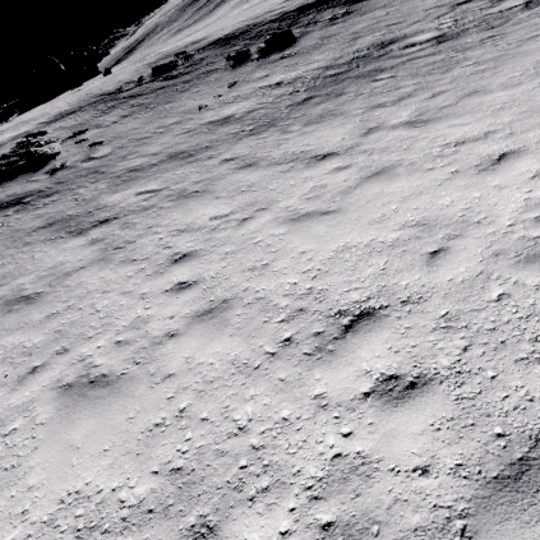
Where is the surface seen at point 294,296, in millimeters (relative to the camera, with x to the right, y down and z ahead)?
(338, 331, 5544)

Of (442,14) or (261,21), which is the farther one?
(261,21)

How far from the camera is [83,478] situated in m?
4.46

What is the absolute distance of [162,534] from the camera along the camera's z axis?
3.67 metres

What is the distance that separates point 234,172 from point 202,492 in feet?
26.7

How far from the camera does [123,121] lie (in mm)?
20132

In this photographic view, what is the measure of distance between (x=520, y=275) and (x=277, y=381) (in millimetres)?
2833

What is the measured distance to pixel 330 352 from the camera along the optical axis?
178 inches

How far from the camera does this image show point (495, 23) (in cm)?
1359

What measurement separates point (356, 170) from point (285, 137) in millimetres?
4148

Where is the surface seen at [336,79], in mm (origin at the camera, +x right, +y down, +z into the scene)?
(2594, -7441, 15040)

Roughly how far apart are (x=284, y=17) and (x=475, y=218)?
2893 cm

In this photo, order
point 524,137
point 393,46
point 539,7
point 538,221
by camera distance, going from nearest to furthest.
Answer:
point 538,221, point 524,137, point 539,7, point 393,46

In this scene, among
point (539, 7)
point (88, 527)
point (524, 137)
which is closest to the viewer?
point (88, 527)

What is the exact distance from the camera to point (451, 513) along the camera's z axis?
2869mm

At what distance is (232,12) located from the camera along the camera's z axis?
55.7 metres

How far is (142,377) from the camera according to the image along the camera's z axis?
17.7ft

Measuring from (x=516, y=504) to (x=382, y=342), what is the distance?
181cm

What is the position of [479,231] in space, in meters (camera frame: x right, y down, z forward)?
(2.74, -0.51, 5.15)

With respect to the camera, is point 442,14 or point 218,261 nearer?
point 218,261

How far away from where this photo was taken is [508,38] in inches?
472

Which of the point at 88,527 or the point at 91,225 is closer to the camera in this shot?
the point at 88,527

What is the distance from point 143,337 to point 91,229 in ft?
18.6
